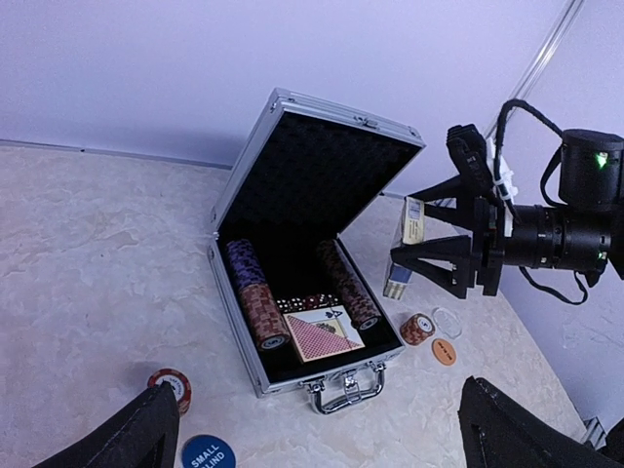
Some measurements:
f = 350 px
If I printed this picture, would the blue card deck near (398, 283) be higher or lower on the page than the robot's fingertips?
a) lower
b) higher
b)

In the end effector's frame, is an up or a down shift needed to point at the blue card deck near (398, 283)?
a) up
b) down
b)

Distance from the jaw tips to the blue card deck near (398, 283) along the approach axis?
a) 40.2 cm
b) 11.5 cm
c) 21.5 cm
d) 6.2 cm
c)

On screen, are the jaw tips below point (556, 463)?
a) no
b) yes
a)

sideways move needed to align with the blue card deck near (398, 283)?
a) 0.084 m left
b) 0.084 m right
b)

